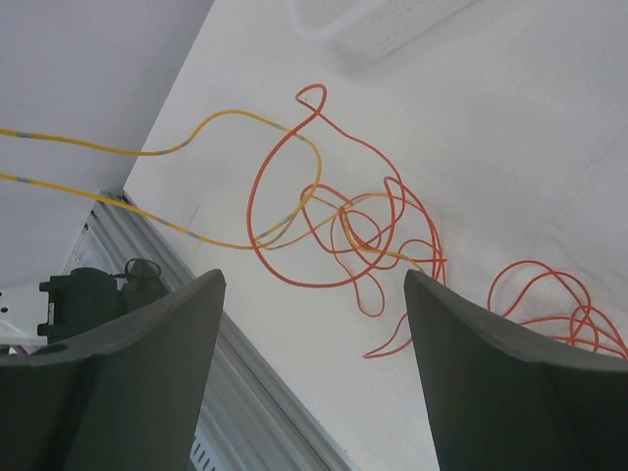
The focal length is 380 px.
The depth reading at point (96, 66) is 60.5 cm.
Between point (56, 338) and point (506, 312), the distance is 43.0 cm.
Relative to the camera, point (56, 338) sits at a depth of 38.6 cm.
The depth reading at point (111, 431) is 7.0 cm.
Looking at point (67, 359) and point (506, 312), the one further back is point (506, 312).
